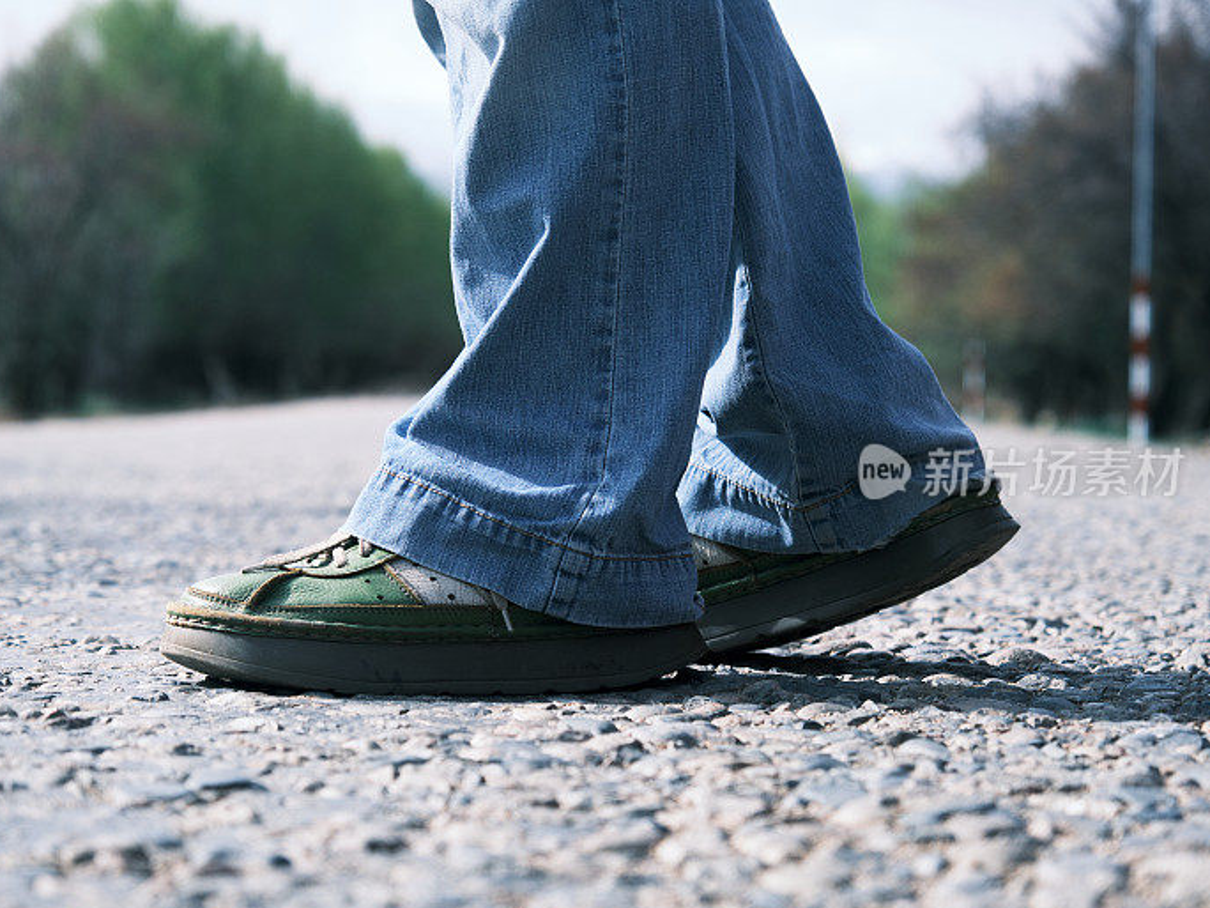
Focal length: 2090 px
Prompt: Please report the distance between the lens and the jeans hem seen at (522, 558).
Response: From the lens, the jeans hem seen at (522, 558) is about 1.11 meters away.

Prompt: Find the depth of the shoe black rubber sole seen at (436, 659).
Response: The shoe black rubber sole seen at (436, 659) sits 1.12 meters from the camera.

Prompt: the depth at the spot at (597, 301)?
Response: The camera sees the spot at (597, 301) at a depth of 1.11 meters.

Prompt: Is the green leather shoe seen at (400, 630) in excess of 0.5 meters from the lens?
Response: yes

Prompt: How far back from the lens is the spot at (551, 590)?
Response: The spot at (551, 590) lies at roughly 1.10 meters from the camera.

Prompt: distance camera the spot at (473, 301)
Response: The spot at (473, 301) sits 1.15 meters from the camera.

